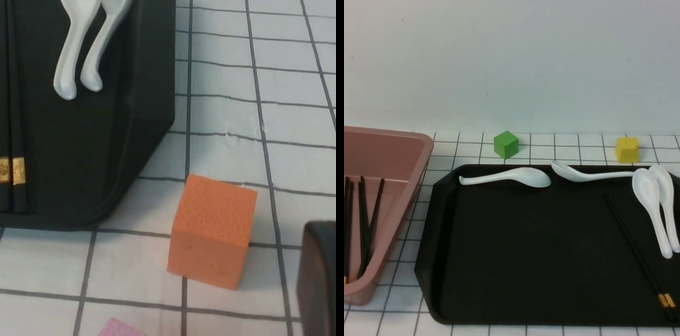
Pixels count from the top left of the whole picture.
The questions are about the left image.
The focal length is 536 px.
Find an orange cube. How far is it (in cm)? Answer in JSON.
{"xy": [213, 229], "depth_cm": 23.7}
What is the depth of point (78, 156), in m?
0.315
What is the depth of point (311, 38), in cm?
41.1
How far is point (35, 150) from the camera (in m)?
0.319
